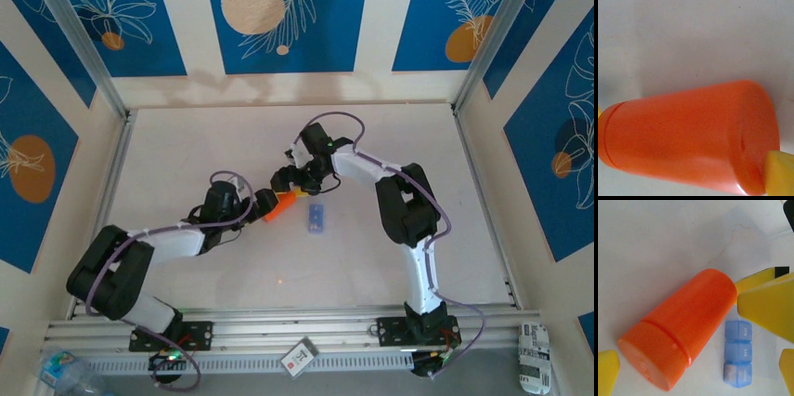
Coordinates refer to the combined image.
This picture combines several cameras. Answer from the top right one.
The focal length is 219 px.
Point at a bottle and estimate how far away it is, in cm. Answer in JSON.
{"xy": [688, 134], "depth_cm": 9.6}
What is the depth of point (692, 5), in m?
0.14
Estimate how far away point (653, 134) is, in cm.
10.9
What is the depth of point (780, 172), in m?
0.08
